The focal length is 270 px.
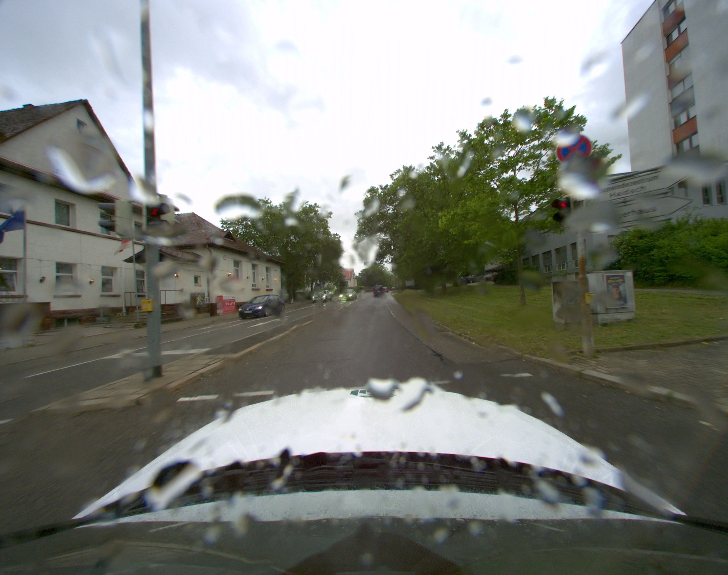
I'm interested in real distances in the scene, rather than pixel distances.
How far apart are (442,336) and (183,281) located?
696 inches

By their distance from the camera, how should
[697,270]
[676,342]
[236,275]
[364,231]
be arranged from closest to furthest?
[676,342] → [697,270] → [236,275] → [364,231]

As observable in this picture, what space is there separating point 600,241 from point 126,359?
95.2 ft

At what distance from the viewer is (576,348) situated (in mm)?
5447

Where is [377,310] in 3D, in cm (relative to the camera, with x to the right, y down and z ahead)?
(58, 164, 1804)

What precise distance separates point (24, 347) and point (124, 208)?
1092cm

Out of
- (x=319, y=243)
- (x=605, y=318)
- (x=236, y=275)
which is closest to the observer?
(x=605, y=318)

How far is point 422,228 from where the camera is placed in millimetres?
22549

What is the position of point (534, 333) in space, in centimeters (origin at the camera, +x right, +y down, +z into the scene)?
(413, 117, 678)

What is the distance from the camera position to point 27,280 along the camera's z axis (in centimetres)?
1380

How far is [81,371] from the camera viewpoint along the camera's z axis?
5.99 meters

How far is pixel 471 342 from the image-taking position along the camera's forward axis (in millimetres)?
7420

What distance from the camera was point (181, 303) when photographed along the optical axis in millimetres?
17773

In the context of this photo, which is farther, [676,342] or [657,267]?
[657,267]

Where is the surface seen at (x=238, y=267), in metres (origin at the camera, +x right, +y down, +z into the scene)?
(-11.74, -1.62, 24.54)

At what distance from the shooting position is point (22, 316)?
40.5 ft

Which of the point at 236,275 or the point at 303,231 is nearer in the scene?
the point at 236,275

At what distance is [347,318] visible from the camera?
13.7 metres

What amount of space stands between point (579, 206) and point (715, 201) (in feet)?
87.4

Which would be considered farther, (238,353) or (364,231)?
(364,231)

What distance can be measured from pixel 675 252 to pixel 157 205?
22.1 m

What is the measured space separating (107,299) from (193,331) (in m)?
10.2

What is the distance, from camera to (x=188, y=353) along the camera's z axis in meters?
7.11
